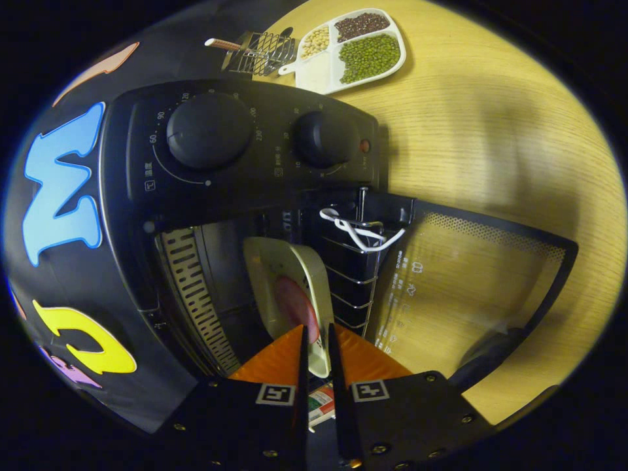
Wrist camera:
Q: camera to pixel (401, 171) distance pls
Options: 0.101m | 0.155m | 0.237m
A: 0.155m
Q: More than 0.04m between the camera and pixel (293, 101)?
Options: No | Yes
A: Yes
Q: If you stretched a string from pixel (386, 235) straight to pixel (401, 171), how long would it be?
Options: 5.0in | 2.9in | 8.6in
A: 2.9in
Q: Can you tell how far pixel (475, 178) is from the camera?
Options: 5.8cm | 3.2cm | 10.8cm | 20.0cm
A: 10.8cm
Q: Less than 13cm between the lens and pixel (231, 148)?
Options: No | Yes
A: Yes
